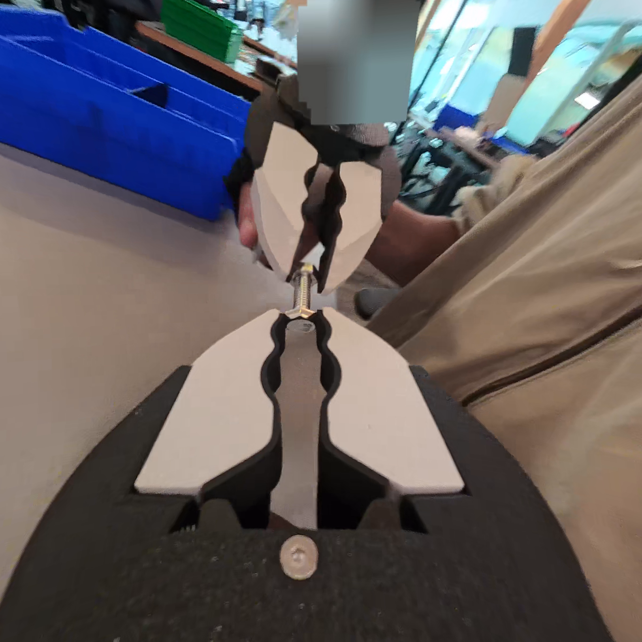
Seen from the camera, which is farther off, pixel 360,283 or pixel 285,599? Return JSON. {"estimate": "pixel 360,283"}
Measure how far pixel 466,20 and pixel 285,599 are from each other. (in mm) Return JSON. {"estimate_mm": 7120}
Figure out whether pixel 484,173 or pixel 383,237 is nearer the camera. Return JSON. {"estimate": "pixel 383,237"}
